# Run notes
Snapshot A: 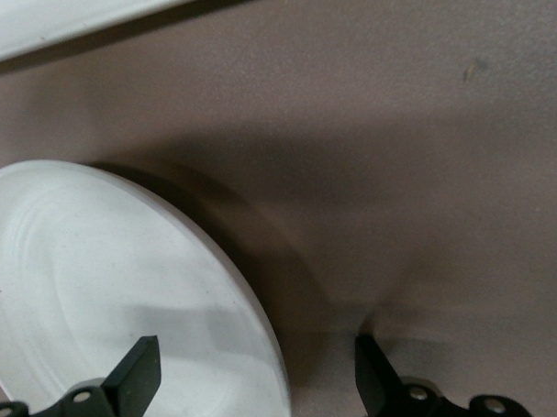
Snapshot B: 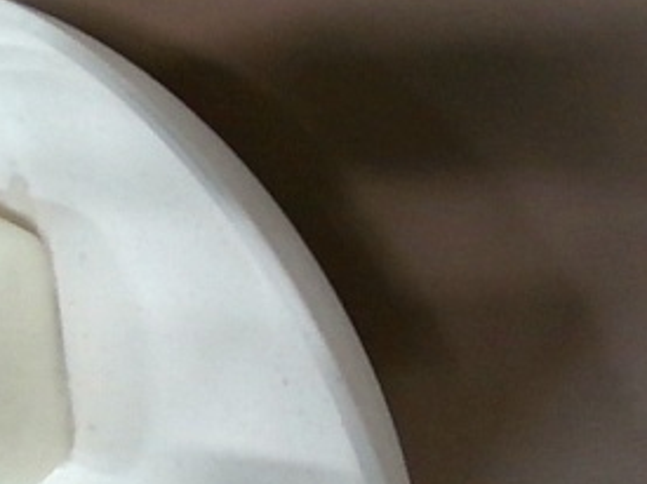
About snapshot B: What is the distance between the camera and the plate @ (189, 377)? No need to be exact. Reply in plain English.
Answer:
The distance between the lens and the plate @ (189, 377) is 20 cm.
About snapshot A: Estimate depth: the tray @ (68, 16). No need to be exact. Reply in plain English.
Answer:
The tray @ (68, 16) appears at a camera distance of 14 cm.
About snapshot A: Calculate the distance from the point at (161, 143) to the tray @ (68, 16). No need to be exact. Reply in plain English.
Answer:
Measured point to point, the point at (161, 143) and the tray @ (68, 16) are 6 cm apart.
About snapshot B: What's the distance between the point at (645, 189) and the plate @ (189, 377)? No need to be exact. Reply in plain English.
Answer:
The Euclidean distance from the point at (645, 189) to the plate @ (189, 377) measures 11 cm.
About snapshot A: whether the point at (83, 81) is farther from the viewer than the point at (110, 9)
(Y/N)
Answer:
Y
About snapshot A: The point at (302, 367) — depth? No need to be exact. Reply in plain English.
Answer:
Along the camera's viewing axis, the point at (302, 367) is 16 cm out.
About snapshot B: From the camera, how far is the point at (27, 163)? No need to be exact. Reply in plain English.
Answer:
The point at (27, 163) has a depth from the camera of 21 cm.
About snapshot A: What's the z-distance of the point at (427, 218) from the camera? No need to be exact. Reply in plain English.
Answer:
The point at (427, 218) lies at roughly 12 cm from the camera.
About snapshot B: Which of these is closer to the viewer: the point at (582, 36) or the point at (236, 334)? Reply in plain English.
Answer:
Between the point at (582, 36) and the point at (236, 334), the one closer to the camera is the point at (582, 36).
